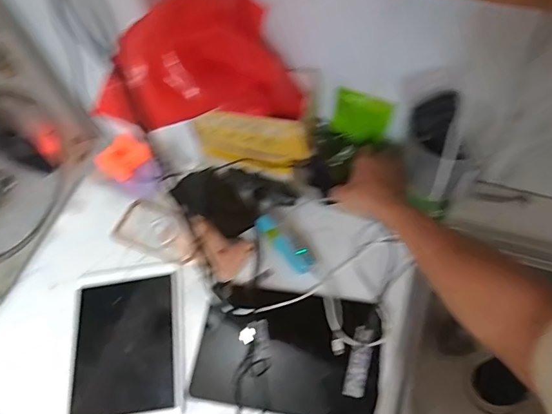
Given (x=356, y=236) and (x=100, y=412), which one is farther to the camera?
(x=356, y=236)

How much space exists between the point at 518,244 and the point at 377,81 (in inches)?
14.26

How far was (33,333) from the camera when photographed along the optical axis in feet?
2.268

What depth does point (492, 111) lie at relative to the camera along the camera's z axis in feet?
1.880

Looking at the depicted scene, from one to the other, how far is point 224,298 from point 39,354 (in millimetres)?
291

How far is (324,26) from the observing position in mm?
669

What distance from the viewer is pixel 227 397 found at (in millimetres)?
627

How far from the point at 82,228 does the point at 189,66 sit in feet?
1.340

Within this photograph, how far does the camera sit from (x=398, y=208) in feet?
1.758

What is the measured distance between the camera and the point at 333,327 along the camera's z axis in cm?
64.2

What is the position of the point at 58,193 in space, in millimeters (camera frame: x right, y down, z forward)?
(-373, -23, 764)

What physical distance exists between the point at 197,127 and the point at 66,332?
387mm

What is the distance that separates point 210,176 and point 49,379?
1.327ft

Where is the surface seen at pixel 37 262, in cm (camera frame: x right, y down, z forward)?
(-39.8, 9.4, 73.9)

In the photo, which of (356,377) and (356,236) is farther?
(356,236)

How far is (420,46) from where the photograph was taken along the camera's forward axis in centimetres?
58.5

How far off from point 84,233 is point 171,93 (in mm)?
387

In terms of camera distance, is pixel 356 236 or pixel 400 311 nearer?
pixel 400 311

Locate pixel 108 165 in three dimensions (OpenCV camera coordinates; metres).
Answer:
(-0.308, -0.076, 0.814)

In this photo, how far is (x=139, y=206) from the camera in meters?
0.785

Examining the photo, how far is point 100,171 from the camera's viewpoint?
0.808 meters
